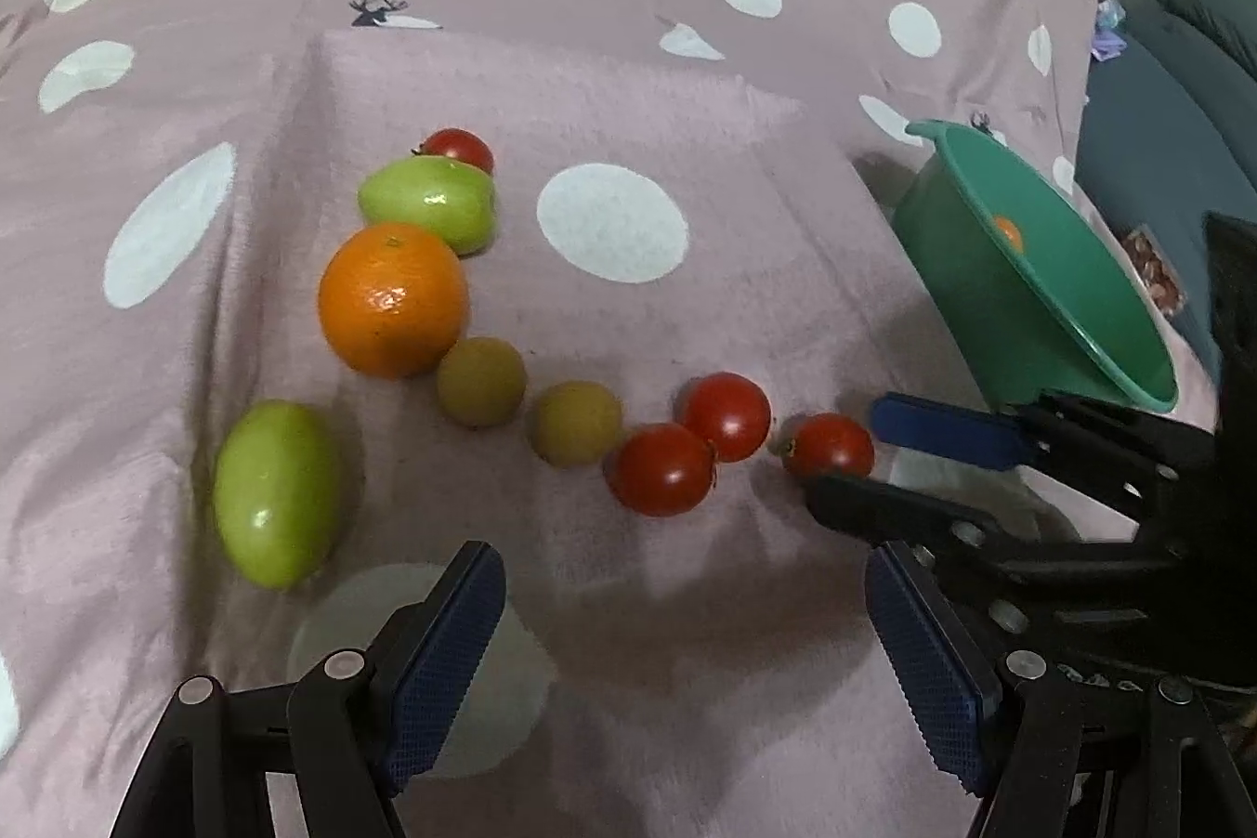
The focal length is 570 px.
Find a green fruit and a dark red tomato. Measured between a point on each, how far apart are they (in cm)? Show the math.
Green fruit: pixel (277, 475), depth ≈ 10.6 cm
Dark red tomato: pixel (726, 408), depth ≈ 17.9 cm
Offset across the image ≈ 10.8 cm
Depth offset = 17.9 - 10.6 = 7.3 cm
Distance = sqrt(offset across the image^2 + depth offset^2) = sqrt(10.8^2 + 7.3^2) = 13.0 cm
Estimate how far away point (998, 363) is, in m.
0.234
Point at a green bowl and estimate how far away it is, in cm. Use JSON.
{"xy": [1046, 316], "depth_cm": 20.3}
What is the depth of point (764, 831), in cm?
11.8
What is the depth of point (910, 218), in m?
0.271
